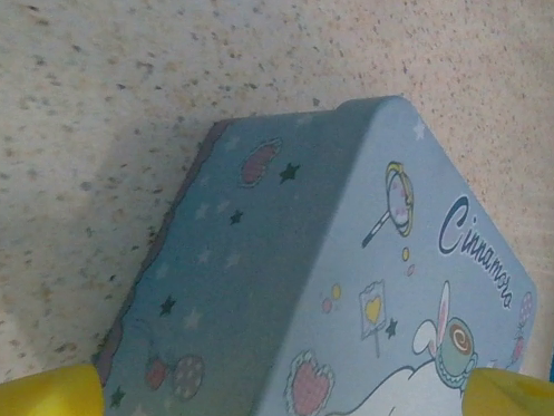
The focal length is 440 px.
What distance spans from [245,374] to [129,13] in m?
0.12

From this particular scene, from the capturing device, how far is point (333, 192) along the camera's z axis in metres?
0.10

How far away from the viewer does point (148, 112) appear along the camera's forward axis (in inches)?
5.78

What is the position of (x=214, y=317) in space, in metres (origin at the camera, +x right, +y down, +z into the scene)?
(-0.016, 0.028, 0.109)

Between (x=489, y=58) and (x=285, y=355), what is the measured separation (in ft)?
1.03

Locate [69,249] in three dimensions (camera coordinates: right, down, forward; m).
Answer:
(-0.064, 0.013, 0.133)

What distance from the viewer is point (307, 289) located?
0.10 metres

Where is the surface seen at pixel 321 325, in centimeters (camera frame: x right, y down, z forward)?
(1.0, 2.7, 10.0)

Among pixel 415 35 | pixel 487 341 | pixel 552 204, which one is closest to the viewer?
pixel 487 341

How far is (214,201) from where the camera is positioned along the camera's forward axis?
0.450ft

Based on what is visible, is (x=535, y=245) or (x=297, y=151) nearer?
(x=297, y=151)

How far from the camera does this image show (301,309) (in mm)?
95

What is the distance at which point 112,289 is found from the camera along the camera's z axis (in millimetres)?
143

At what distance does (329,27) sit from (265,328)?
156 mm

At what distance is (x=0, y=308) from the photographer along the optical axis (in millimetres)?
121

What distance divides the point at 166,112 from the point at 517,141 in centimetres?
33.9

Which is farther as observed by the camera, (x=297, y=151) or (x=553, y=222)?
(x=553, y=222)

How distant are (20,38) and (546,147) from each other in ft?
1.53

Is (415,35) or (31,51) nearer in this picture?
(31,51)

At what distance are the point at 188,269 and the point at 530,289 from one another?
16.6 centimetres

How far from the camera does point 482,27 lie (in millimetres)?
311

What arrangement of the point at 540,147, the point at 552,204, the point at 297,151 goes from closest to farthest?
the point at 297,151 → the point at 540,147 → the point at 552,204

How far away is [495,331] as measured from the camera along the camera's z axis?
0.18 meters
